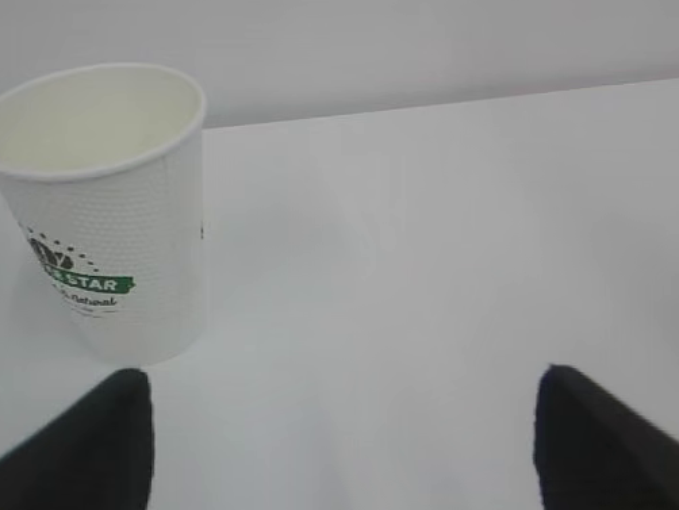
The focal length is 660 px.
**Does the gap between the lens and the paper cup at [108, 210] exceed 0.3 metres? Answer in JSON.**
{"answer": false}

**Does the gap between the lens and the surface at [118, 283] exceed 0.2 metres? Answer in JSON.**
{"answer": true}

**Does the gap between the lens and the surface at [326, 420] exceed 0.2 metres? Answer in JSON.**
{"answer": true}

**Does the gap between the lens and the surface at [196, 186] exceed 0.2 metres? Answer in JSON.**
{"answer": true}

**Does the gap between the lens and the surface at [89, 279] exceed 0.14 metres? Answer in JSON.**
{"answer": true}

